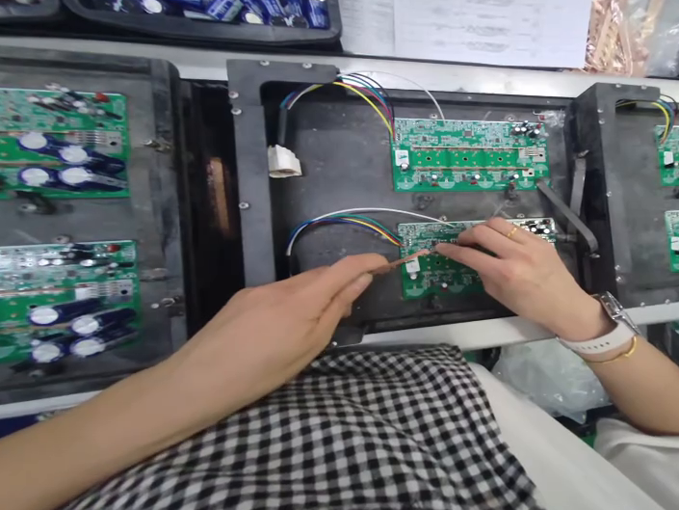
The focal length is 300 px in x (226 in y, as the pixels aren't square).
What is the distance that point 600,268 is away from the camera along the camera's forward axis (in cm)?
23.0

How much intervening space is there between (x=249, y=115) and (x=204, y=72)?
0.341 feet

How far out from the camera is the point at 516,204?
260mm

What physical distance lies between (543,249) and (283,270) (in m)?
0.222

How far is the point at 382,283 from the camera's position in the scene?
0.964 ft

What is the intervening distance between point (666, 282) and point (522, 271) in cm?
24.1

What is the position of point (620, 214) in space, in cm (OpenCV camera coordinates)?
(24.9, -4.6, 20.6)

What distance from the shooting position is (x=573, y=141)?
9.44 inches

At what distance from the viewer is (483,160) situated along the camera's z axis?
0.875ft

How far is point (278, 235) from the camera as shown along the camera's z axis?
0.308 meters

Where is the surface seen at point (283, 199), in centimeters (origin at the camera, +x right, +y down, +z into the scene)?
(-4.6, -6.6, 30.5)

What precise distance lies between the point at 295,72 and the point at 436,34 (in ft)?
0.570

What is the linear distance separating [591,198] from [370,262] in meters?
0.233

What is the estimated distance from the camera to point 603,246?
223 mm

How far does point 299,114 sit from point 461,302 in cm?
27.3

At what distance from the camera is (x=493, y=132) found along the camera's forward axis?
26.1cm

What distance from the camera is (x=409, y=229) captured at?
28.5 centimetres

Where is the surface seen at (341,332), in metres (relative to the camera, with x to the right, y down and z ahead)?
(0.004, 0.080, 0.260)
